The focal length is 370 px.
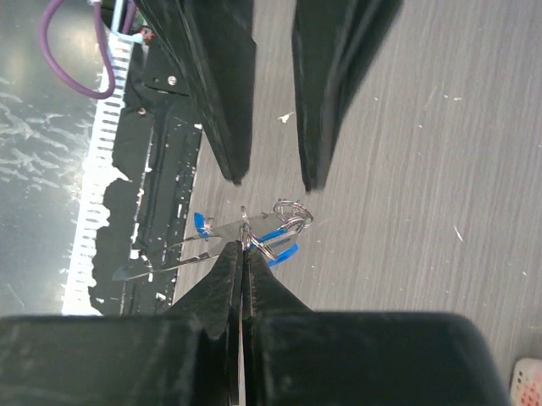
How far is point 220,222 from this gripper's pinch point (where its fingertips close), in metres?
0.320

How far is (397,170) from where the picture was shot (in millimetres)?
506

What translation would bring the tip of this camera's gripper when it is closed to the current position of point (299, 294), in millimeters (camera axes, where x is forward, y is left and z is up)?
(339, -48, -102)

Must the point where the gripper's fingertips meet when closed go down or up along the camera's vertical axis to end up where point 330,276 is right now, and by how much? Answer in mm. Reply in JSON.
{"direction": "down", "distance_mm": 78}

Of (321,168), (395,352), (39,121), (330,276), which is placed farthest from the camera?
(330,276)

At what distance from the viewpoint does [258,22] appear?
0.463 m

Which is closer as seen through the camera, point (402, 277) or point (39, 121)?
point (39, 121)

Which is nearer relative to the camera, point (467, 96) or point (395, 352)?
point (395, 352)

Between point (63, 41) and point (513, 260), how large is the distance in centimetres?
66.8

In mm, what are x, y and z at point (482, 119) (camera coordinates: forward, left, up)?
(527, -295, 117)

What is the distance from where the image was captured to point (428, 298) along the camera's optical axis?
0.523 meters

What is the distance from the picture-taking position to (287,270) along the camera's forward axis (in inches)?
19.01

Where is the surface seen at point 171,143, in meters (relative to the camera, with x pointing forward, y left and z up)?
(0.448, 0.123, 0.074)

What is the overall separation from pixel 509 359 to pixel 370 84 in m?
0.449

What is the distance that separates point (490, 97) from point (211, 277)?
56.1cm

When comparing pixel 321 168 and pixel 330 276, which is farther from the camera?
pixel 330 276

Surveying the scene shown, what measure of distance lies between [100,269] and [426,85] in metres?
0.490

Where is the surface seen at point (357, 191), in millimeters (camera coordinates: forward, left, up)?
(497, -115, 15)

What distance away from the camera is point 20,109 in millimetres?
412

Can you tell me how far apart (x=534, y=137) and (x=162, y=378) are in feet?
2.139

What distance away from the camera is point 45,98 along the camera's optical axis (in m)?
0.417

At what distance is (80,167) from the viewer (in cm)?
42.8

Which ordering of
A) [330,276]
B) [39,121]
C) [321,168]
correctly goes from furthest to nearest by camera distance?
[330,276]
[39,121]
[321,168]

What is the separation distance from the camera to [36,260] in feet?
1.384

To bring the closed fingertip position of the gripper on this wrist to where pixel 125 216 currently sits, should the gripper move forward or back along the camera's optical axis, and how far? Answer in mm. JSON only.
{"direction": "forward", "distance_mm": 291}

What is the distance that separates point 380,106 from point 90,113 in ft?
1.214

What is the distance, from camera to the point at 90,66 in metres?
0.426
